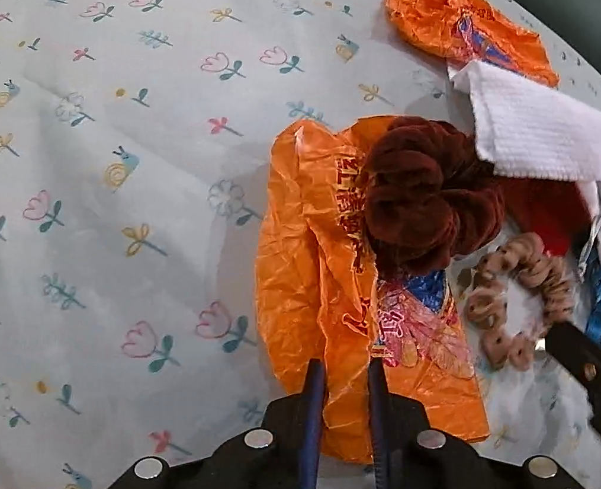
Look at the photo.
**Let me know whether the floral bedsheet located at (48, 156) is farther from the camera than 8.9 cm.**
yes

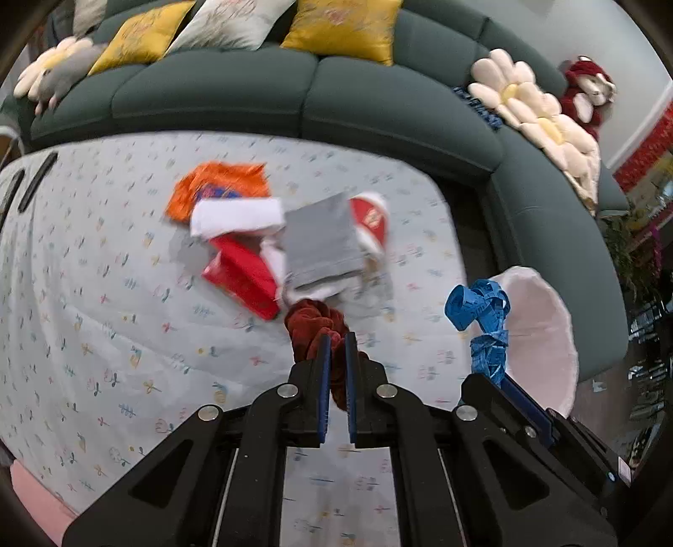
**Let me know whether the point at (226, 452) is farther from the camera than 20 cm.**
no

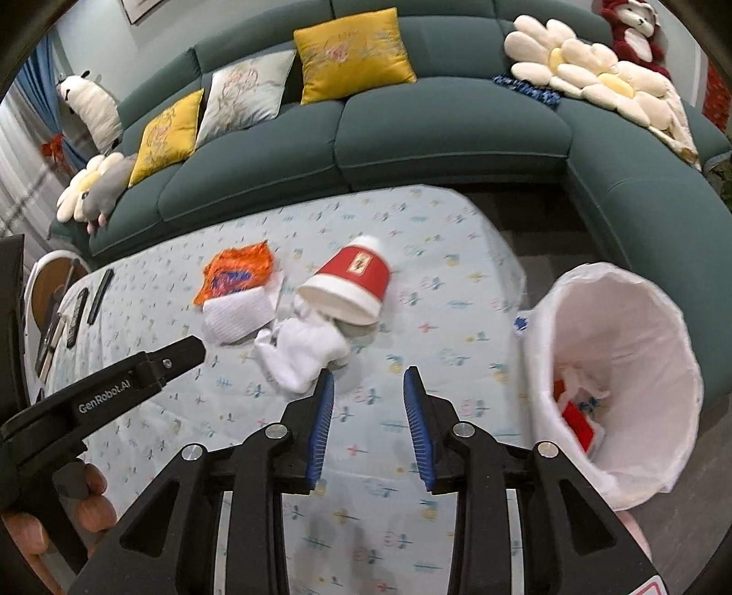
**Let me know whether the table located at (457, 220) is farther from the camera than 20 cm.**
yes

